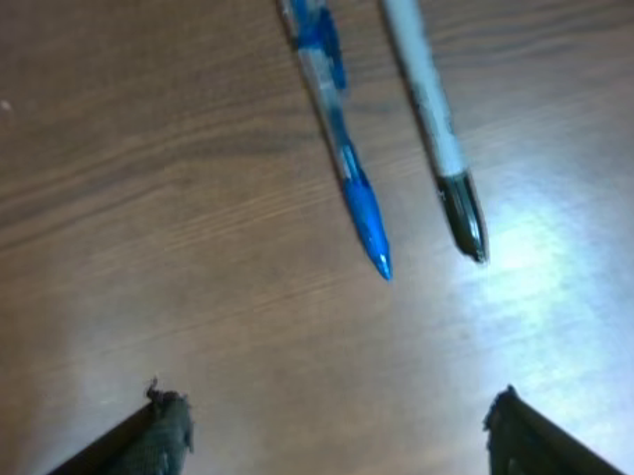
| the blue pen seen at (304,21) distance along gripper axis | 122 mm |
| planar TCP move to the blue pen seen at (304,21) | left 14 mm, up 79 mm |
